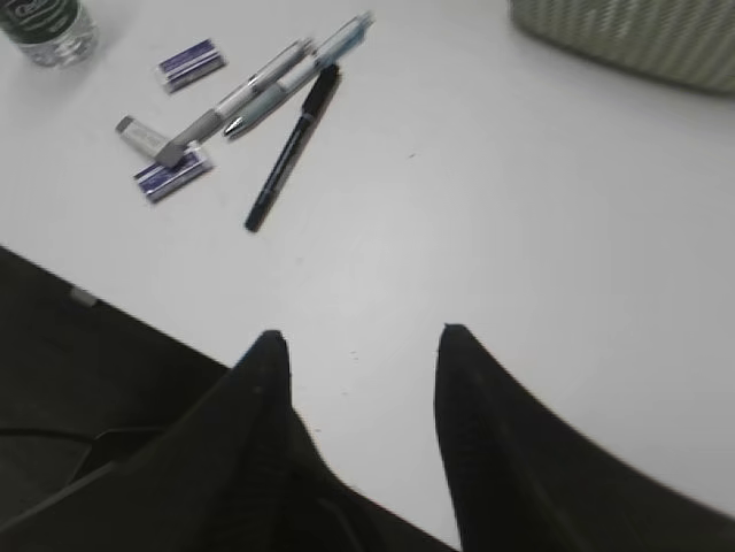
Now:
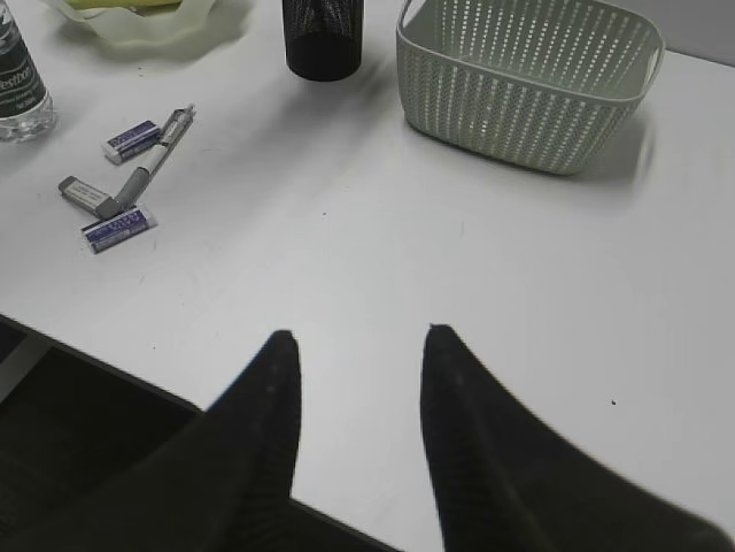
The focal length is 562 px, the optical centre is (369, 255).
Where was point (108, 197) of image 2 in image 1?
[168, 141]
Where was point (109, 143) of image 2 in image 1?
[161, 67]
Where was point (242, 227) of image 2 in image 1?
[320, 174]
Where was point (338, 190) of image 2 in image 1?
[433, 119]
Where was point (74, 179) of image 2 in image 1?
[130, 120]
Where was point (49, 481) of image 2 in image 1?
[163, 348]
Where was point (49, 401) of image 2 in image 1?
hidden
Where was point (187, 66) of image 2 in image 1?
out of view
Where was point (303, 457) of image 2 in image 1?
[396, 468]
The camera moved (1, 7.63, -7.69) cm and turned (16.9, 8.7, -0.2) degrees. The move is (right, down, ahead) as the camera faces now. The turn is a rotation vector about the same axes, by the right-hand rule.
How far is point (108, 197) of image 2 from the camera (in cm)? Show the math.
In image 1: (168, 141)
Lens distortion: small
With the camera's turn undone = (168, 141) rotated by (-16.9, -8.7, 0.2) degrees = (69, 306)
Disparity in y = 306 - 197 = 109 px
Pixels from centre = 306 - 255 = 51 px
Depth = (focal length * move down - pixels from centre * move ahead) / disparity = (562 * 7.63 - 51 * (-7.69)) / 109 = (4288.06 - (-392.19)) / 109 = 4680.25 / 109 = 42.9 cm
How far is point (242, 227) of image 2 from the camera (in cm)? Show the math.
In image 1: (320, 174)
Lens distortion: small
With the camera's turn undone = (320, 174) rotated by (-16.9, -8.7, 0.2) degrees = (231, 341)
Disparity in y = 341 - 227 = 114 px
Pixels from centre = 341 - 255 = 86 px
Depth = (focal length * move down - pixels from centre * move ahead) / disparity = (562 * 7.63 - 86 * (-7.69)) / 114 = (4288.06 - (-661.34)) / 114 = 4949.4 / 114 = 43.4 cm
